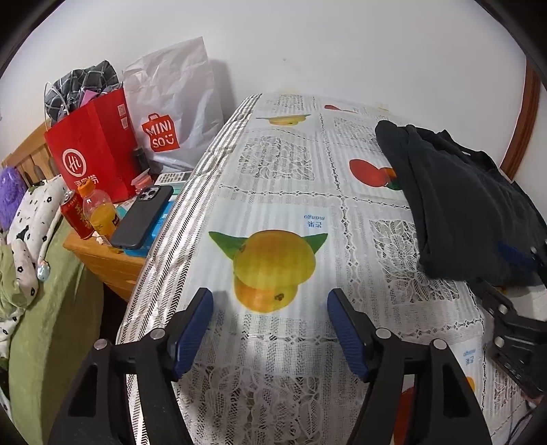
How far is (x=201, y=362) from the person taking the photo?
0.307ft

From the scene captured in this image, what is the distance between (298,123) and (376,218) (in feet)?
0.657

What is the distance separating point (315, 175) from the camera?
7.77 inches

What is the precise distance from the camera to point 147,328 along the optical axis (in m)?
0.103

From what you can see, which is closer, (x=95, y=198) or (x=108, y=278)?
(x=95, y=198)

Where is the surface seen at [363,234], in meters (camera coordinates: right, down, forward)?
(0.073, -0.001, 0.151)

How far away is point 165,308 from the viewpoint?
0.368 feet

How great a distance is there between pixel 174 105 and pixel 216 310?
43.4 centimetres

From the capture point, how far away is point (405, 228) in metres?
0.156

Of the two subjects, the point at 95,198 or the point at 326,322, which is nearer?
the point at 326,322

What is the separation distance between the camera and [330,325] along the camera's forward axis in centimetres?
10.9

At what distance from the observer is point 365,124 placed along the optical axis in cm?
31.3

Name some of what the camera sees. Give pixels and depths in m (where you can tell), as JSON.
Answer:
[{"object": "fruit-print cloth", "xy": [273, 205], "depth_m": 0.169}, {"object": "red bag", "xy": [92, 143]}, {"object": "white bag", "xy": [174, 113], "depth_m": 0.363}, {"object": "can", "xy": [75, 218]}, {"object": "phone", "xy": [143, 215], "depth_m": 0.308}, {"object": "garment", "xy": [468, 208]}]

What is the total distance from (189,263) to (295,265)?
71 millimetres

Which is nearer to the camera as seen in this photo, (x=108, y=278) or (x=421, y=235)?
(x=421, y=235)

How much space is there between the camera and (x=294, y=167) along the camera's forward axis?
20.4 cm

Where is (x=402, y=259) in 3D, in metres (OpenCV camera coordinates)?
(0.102, 0.018, 0.136)

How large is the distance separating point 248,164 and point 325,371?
19.3cm
